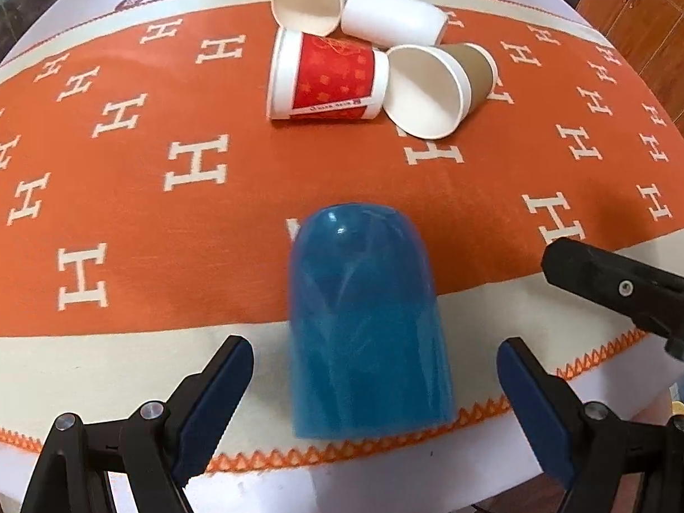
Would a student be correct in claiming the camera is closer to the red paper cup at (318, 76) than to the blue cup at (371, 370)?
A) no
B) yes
A
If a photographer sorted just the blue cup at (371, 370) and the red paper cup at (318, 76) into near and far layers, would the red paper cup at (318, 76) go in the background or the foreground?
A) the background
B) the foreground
A
